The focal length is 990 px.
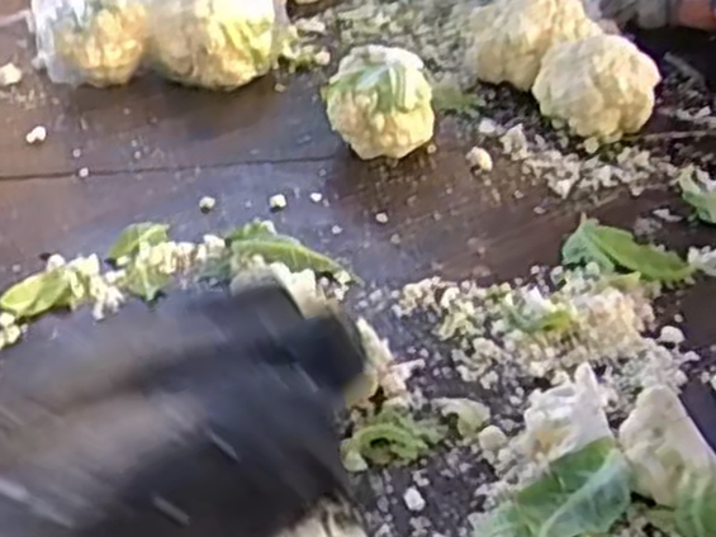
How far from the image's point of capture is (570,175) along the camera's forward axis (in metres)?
1.39

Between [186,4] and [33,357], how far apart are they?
28.40 inches

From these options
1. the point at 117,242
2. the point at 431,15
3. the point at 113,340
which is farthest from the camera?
the point at 431,15

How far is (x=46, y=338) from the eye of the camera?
1.02 metres

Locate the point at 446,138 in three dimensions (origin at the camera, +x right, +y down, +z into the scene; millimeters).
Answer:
(130, -191, 1465)

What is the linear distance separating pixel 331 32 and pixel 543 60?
46.0cm

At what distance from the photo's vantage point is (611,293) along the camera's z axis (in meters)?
1.13

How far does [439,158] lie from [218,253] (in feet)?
1.32

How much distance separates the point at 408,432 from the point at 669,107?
3.244ft

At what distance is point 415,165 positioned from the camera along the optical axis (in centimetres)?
139.9

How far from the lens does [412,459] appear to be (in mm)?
902

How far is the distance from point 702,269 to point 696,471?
44.5 cm

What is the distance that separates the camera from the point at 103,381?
0.97m

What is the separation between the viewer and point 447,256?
1186mm

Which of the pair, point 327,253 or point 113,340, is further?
point 327,253

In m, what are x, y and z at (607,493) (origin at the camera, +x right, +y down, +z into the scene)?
(0.214, 0.193, 0.858)

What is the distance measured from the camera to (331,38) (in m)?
1.79

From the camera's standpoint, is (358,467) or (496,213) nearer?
(358,467)

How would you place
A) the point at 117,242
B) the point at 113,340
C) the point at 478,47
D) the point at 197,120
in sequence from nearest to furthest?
the point at 113,340 → the point at 117,242 → the point at 197,120 → the point at 478,47

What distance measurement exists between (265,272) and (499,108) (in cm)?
61.8

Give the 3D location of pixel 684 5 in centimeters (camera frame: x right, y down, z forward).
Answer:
(57.2, -46.1, 175.9)

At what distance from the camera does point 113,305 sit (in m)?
1.07

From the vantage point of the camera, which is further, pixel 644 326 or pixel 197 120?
pixel 197 120
